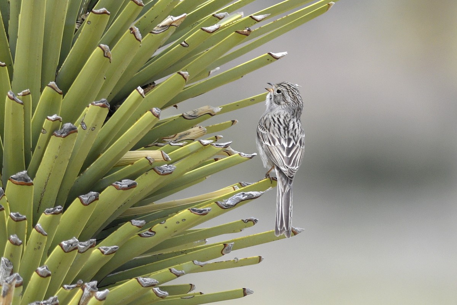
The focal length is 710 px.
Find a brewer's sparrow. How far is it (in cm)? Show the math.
Location: (282, 145)
Edges: (281, 83), (282, 233)
Size in the image = sqrt((282 - 281)^2 + (233 - 83)^2) = 150 px
Physical size: about 12.8 cm
Depth = focal length * physical size / size in the image = 710 * 12.8 / 150 = 60.6 cm
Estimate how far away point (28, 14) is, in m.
0.30
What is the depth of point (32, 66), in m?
0.31
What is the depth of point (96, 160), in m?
0.31
